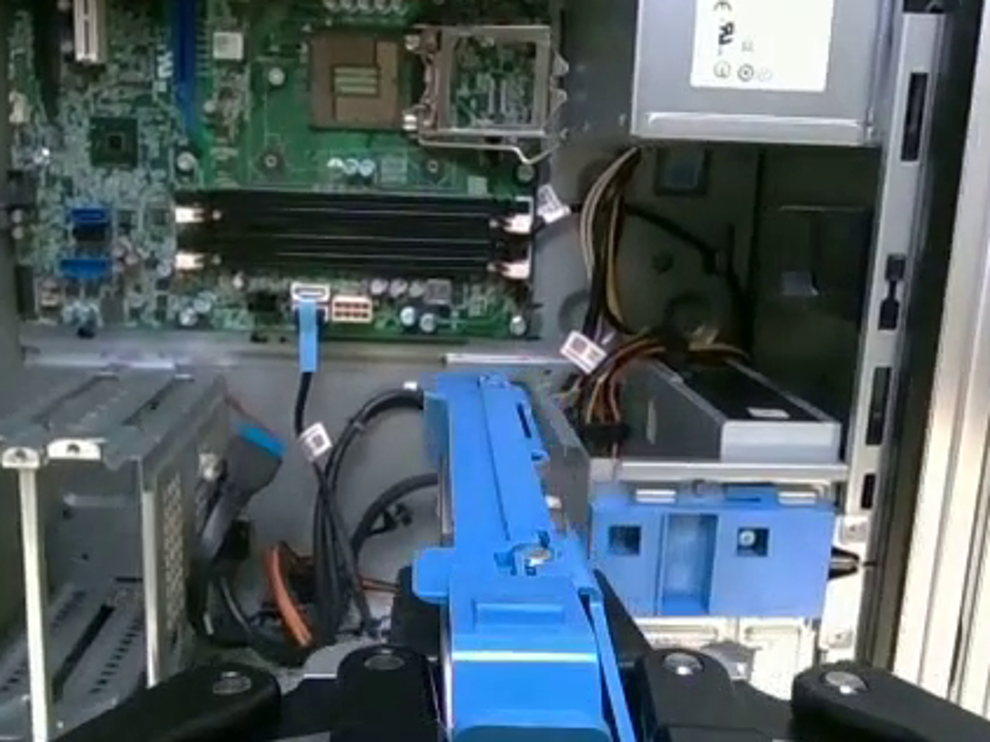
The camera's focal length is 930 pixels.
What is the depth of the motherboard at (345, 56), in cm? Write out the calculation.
True span ≈ 24.5 cm
Opposite edges: (10, 56), (558, 56)
Span in pixels = 558 - 10 = 548 px
Depth = focal length * true span / span in pixels = 930 * 24.5 / 548 = 41.6 cm
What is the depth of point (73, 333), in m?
0.447
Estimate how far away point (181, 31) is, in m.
0.408
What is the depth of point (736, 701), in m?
0.109
